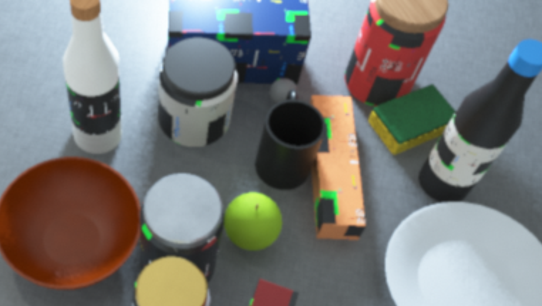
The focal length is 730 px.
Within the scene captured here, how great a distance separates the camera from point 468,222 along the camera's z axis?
2.886ft

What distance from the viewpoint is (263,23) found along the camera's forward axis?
896 millimetres

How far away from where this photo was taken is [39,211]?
0.807 m

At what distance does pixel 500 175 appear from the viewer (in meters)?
0.937

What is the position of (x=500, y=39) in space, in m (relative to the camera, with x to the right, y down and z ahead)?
(0.297, -0.149, 1.060)

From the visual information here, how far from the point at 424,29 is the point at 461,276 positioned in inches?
10.77

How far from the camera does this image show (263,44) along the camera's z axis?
901 millimetres

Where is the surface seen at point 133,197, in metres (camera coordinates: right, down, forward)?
(-0.150, 0.048, 0.793)

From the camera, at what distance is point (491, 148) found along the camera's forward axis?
810 millimetres

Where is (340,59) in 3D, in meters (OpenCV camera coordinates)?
(0.088, -0.122, 1.005)

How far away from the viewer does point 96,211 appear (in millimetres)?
823

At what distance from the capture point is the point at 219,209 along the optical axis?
0.704 metres

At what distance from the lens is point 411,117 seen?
92.9cm
